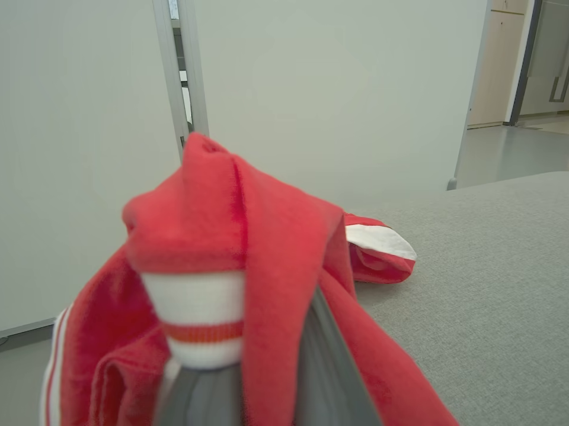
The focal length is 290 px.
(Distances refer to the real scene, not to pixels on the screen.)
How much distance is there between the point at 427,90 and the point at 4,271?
1.310 meters

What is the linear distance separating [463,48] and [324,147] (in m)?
0.578

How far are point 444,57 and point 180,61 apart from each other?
32.41 inches

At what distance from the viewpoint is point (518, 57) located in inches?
120.47

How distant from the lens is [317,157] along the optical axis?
894 millimetres

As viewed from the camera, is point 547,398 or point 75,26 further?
point 75,26

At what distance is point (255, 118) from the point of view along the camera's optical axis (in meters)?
0.770

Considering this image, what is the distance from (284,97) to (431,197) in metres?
0.440

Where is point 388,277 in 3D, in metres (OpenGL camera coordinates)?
(0.123, -0.077, -0.353)

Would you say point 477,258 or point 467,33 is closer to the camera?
point 477,258

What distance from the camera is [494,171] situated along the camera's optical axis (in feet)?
6.641

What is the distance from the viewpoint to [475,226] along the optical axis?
512mm

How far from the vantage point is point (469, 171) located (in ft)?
6.692

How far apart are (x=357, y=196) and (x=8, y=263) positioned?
3.304 feet

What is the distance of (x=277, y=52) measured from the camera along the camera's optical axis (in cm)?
73.2

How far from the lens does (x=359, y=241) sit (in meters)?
0.318

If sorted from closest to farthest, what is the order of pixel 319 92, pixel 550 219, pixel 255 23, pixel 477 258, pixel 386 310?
pixel 386 310, pixel 477 258, pixel 550 219, pixel 255 23, pixel 319 92

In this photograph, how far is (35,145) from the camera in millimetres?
578

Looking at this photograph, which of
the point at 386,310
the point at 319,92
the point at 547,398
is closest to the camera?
the point at 547,398

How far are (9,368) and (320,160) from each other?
100.3 centimetres

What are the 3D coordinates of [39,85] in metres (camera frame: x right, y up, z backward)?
(-0.507, 0.267, -0.546)

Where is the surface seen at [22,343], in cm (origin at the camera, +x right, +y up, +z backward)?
(-71.1, -35.7, -70.8)

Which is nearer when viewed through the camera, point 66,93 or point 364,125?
point 66,93
